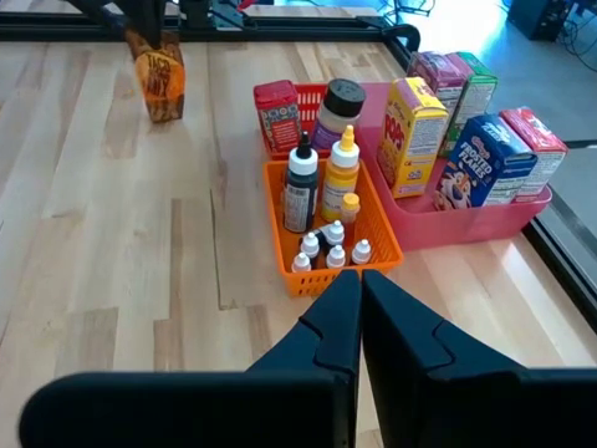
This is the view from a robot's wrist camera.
How far away from the viewer does pixel 470,71 sit?
=> 47.1 cm
If I'm looking through this camera, how far away is the pink tray at 465,227?
=> 42.4 cm
What depth would a depth sensor at the camera report for pixel 97,264?
=> 41.1 cm
